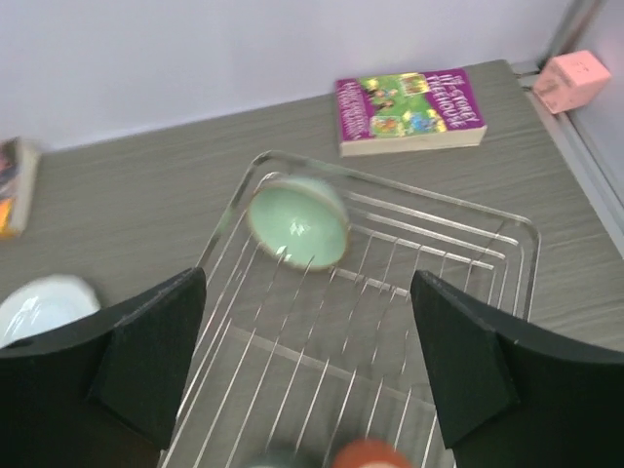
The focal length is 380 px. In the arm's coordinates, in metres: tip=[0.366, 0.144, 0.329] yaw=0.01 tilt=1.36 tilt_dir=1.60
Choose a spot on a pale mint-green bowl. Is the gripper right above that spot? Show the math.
Pale mint-green bowl: pixel (297, 218)
Where the gripper would land: (343, 379)
Gap right in the picture ≈ -0.042 m
Gap up in the picture ≈ 0.159 m
Picture right, in the arm's axes = (cos(yaw), sin(yaw)) = (cos(0.01), sin(0.01)) = (1.000, 0.010)
Picture up, in the arm's axes = (-sin(yaw), cos(yaw)) = (-0.010, 1.000)
Move = gap right * picture right + gap up * picture up = -0.042 * (1.000, 0.010) + 0.159 * (-0.010, 1.000) = (-0.044, 0.159) m
New position = tip + move = (0.366, 0.144) + (-0.044, 0.159) = (0.322, 0.303) m
Distance to move = sqrt((-0.044)^2 + 0.159^2) = 0.165 m
Lined up (within 0.02 m)? 0.165 >= 0.02, so no
